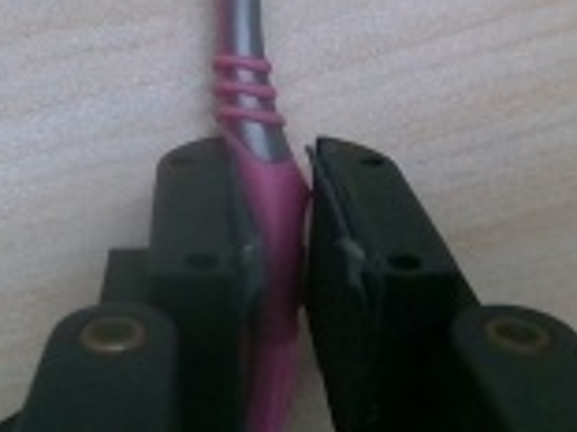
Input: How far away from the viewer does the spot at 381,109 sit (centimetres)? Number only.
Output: 12.0
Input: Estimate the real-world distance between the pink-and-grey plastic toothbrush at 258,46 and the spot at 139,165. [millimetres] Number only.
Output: 24
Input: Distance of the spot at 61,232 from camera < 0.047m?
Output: no
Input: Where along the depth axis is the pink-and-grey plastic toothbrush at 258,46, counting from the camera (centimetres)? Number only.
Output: 10.4
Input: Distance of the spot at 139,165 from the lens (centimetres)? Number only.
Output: 11.3
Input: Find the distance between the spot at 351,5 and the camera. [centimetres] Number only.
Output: 12.0
